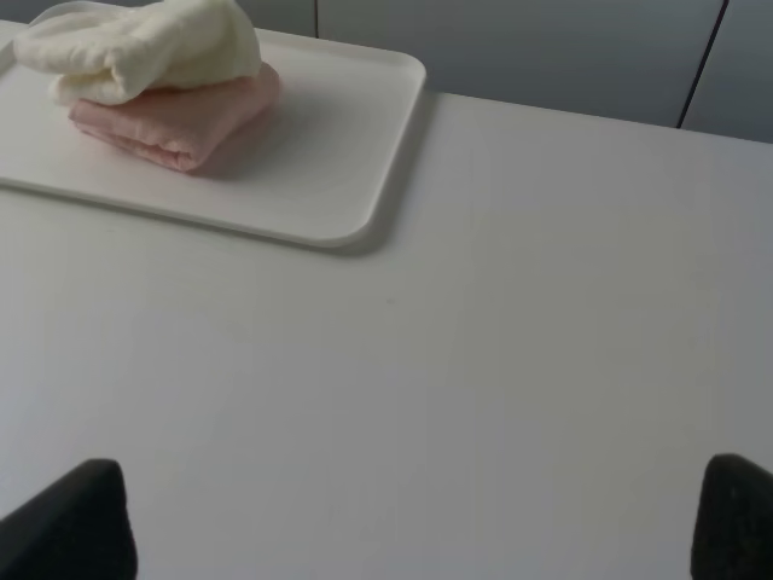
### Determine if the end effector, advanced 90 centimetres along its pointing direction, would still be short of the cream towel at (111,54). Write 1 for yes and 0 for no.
0

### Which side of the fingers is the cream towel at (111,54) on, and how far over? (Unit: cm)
17.8 centimetres left.

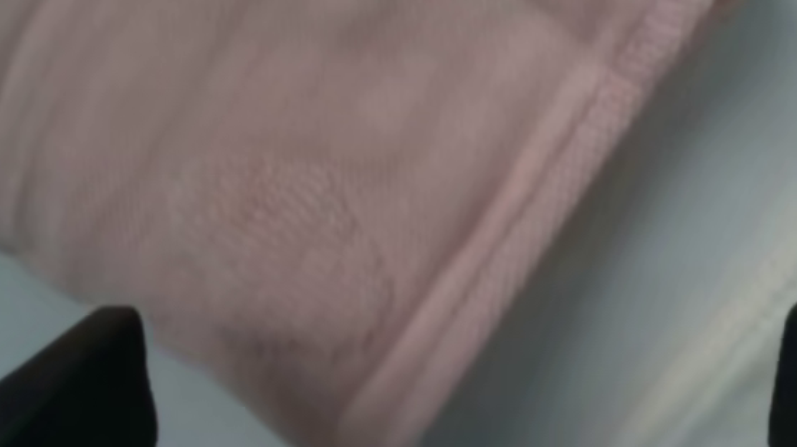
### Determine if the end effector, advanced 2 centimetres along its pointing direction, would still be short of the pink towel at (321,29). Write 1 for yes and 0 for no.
1

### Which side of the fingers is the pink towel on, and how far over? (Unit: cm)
2.2 centimetres left.

